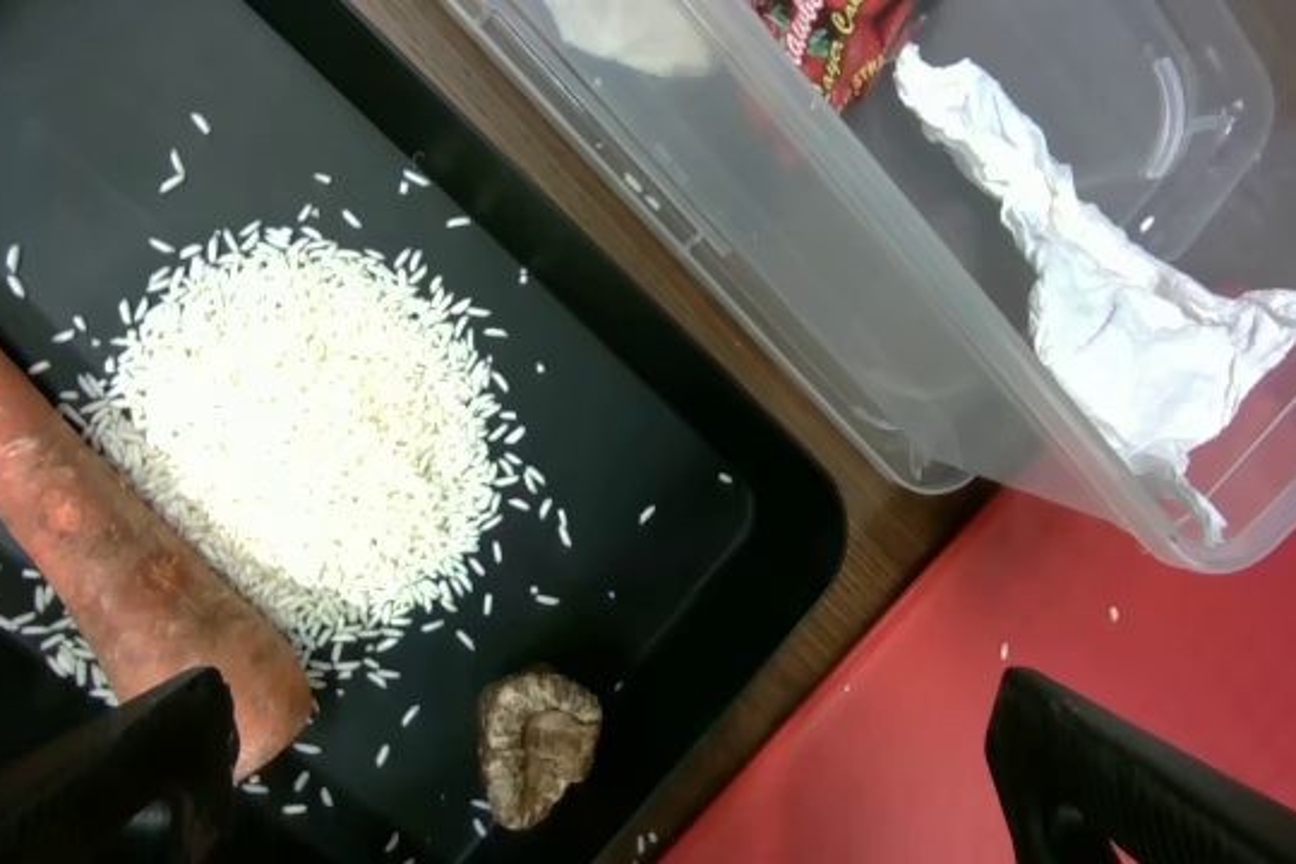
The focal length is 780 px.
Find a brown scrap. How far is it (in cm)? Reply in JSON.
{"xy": [538, 745], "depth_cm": 21.5}
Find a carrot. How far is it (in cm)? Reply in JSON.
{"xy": [78, 519], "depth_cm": 18.2}
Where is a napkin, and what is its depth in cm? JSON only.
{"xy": [1119, 286], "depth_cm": 19.9}
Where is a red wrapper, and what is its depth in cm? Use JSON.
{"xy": [834, 37], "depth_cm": 21.3}
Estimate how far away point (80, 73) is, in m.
0.196
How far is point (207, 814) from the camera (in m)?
0.089
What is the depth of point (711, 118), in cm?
20.6
